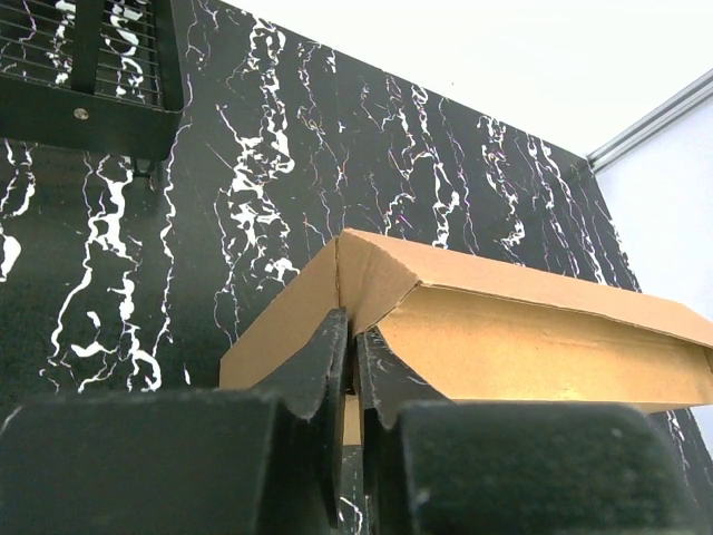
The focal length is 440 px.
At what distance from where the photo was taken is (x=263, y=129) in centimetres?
41.7

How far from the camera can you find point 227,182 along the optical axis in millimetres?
372

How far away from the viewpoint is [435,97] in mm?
600

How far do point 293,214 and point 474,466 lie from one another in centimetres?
36.8

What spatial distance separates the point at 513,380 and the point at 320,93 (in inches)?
15.96

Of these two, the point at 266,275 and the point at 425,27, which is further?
the point at 425,27

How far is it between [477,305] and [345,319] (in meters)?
0.07

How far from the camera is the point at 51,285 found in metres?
0.27

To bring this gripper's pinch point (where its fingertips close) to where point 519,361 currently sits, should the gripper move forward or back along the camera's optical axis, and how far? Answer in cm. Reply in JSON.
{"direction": "forward", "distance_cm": 3.2}

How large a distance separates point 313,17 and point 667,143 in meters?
0.61

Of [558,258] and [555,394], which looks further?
[558,258]

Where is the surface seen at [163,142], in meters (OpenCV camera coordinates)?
(-0.140, -0.093, 0.310)

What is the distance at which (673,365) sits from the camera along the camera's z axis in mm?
245

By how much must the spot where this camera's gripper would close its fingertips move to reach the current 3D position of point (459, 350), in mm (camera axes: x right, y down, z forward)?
(41, 11, 18)

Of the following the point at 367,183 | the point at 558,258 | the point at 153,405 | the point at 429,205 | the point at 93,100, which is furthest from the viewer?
the point at 558,258

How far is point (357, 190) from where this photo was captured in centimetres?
44.5

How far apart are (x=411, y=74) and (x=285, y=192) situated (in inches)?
12.00

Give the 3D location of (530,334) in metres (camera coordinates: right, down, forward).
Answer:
(0.076, 0.028, 0.192)

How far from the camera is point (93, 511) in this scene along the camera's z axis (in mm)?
29

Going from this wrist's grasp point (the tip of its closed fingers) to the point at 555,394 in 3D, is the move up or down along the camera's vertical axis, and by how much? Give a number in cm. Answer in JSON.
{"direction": "down", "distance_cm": 3.4}

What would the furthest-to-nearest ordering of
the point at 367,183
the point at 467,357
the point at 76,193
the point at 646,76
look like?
the point at 646,76
the point at 367,183
the point at 76,193
the point at 467,357

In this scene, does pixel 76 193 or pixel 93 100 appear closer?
pixel 93 100

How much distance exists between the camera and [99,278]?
0.946 ft

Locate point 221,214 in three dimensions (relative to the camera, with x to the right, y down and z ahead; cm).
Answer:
(-11.2, -4.7, 35.5)

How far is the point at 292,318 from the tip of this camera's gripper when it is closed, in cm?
3.9

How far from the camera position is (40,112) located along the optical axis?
261 millimetres

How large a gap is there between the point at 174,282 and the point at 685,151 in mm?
788
